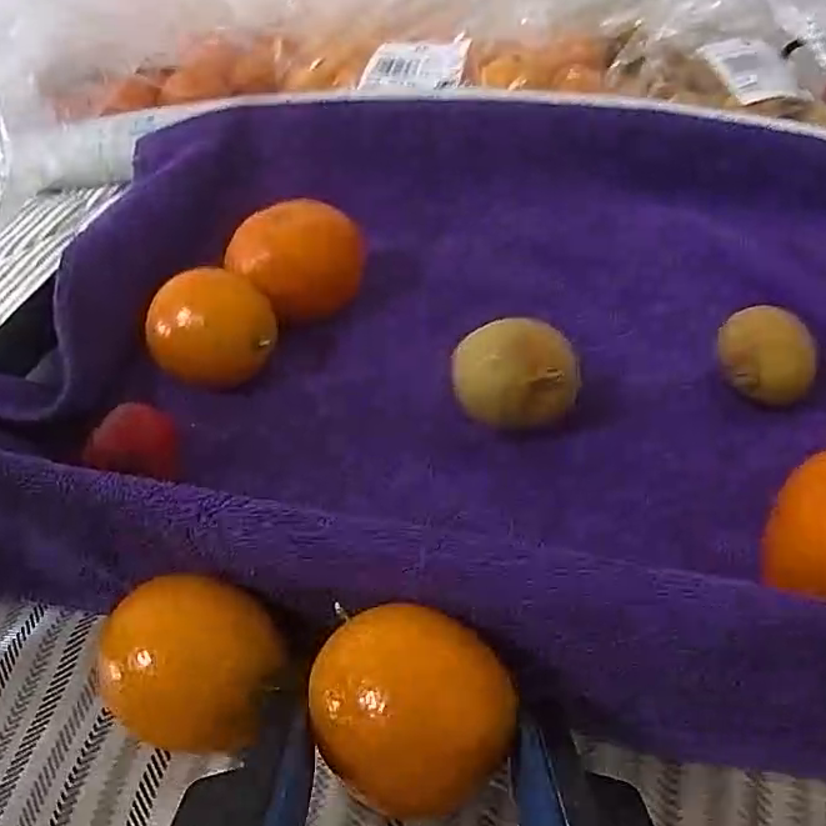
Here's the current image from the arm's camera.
From which side of the photo should a sideways-moving cover start so that the small yellow fruit @ (769, 358) stays visible longer than the orange @ (408, 696), left or right?
left
Does the small yellow fruit @ (769, 358) appear somewhere other than left of the photo's centre?
yes
